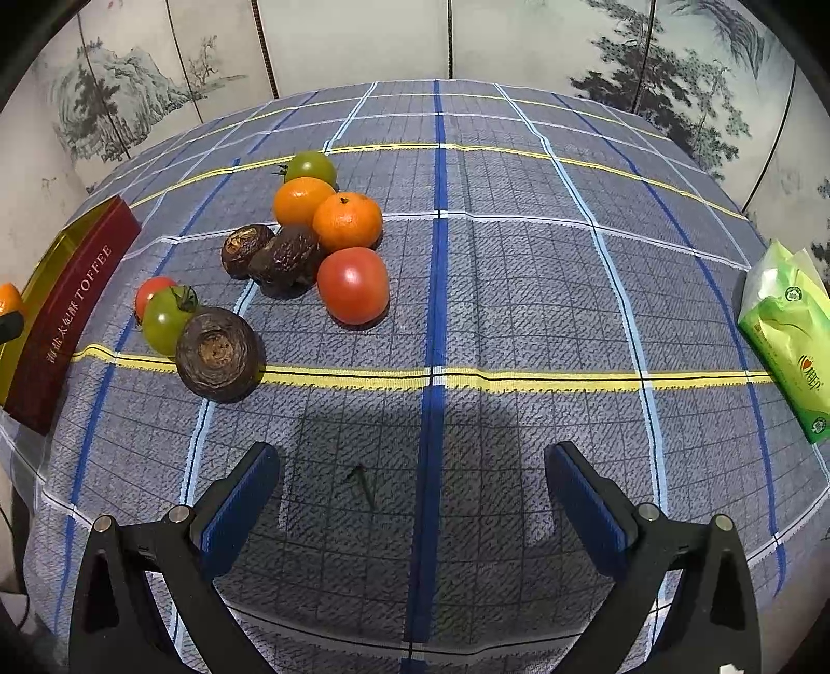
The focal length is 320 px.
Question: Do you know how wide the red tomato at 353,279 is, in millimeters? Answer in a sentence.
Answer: It measures about 30 millimeters.

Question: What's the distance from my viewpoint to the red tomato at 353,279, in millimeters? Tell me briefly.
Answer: Roughly 126 millimeters from the viewpoint.

